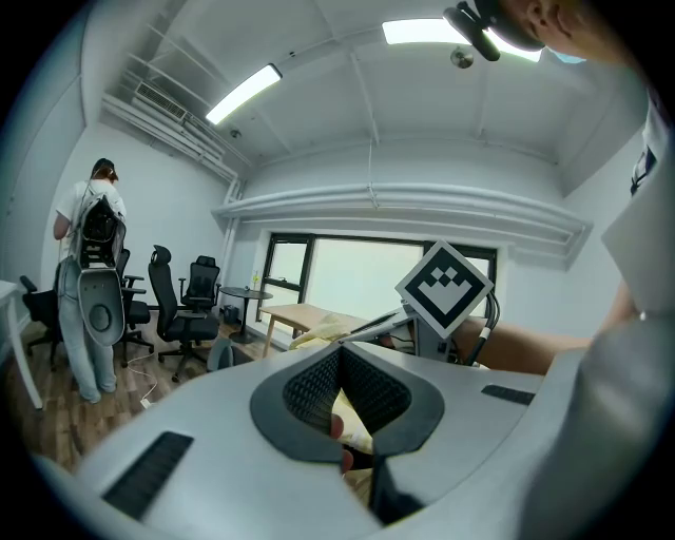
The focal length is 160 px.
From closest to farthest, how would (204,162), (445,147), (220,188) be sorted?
(445,147)
(204,162)
(220,188)

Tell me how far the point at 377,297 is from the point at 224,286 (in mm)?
3100

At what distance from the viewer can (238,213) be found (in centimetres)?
276.4

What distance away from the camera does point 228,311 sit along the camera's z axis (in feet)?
8.92

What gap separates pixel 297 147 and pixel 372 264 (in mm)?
2684

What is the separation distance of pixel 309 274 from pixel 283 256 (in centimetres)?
74.1

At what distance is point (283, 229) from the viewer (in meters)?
2.77

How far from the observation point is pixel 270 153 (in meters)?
2.89

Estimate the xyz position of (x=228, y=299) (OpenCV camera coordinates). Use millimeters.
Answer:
(-2386, 680, 3004)

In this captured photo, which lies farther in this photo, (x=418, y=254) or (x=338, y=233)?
(x=338, y=233)

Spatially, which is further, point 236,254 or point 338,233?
point 236,254

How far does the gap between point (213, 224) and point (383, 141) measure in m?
3.67

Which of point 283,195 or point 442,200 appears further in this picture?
point 283,195

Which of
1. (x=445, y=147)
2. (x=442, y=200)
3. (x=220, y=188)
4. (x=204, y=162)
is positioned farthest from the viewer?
(x=220, y=188)

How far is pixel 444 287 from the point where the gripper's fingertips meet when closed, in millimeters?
106

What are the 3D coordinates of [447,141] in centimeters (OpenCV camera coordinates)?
(164.7, -190.9, 174.9)

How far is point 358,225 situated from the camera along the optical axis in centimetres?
220.7

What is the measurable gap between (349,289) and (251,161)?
363.9 cm

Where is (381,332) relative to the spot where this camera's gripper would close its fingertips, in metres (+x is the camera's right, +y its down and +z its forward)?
(0.042, 0.023, 0.065)

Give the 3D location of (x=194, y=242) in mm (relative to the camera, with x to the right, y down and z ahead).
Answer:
(-2896, -515, 2532)

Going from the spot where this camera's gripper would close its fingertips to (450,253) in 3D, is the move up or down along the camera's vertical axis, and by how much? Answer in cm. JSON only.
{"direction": "up", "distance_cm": 6.8}

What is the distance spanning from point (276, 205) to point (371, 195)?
142.4 cm

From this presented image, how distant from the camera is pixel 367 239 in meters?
2.45

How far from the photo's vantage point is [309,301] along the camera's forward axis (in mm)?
2685

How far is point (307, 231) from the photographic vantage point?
2680mm

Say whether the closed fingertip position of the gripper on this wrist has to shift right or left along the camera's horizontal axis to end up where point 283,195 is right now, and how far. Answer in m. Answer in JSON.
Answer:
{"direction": "left", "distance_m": 0.749}

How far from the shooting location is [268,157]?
3.02 m
